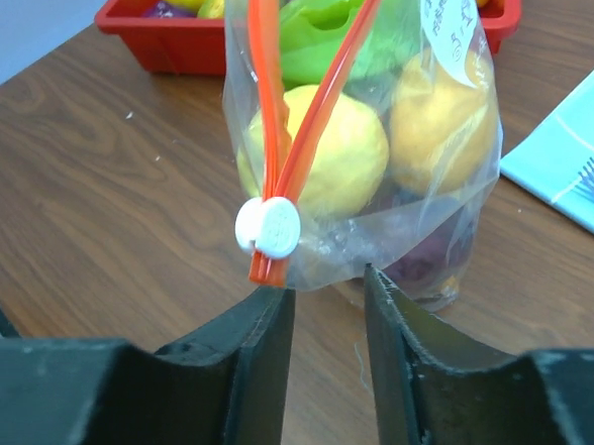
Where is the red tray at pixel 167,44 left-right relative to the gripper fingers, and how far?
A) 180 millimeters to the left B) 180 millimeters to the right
A)
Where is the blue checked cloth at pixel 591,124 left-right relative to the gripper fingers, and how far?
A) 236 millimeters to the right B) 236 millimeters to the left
A)
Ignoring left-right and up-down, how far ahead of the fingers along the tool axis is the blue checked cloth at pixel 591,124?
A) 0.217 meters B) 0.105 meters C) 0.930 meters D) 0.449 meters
A)
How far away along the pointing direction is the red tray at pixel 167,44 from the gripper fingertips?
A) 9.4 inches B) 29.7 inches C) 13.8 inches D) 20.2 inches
C)
